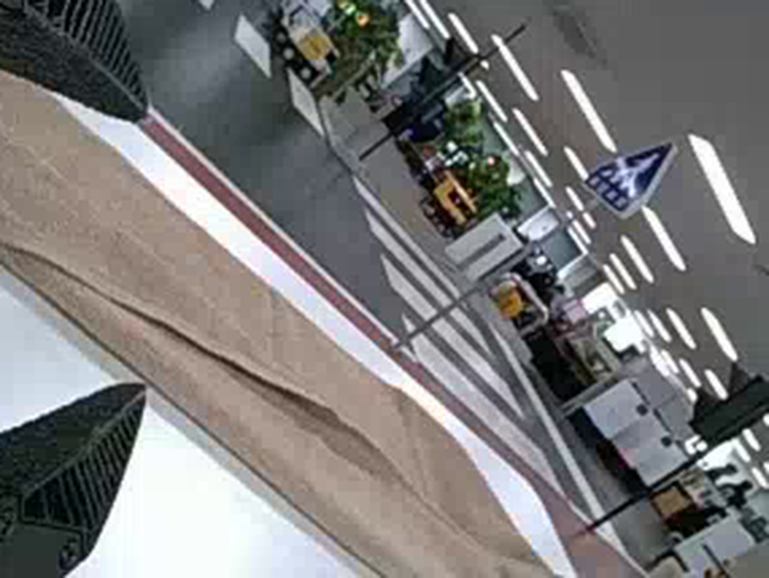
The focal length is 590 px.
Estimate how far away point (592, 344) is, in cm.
842.5
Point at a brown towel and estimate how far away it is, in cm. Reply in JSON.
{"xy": [22, 182], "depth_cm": 31.2}
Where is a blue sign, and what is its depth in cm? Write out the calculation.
Pixel: (624, 179)
Edge pixels: (603, 201), (659, 146)
Size in the image = √((659 - 603)² + (201 - 146)²) = 78 px
Actual size ≈ 43.7 cm
Distance = focal length · actual size / size in the image = 590 · 43.7 / 78 = 330.6 cm
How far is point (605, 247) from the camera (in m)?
8.489
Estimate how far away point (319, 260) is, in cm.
365.1
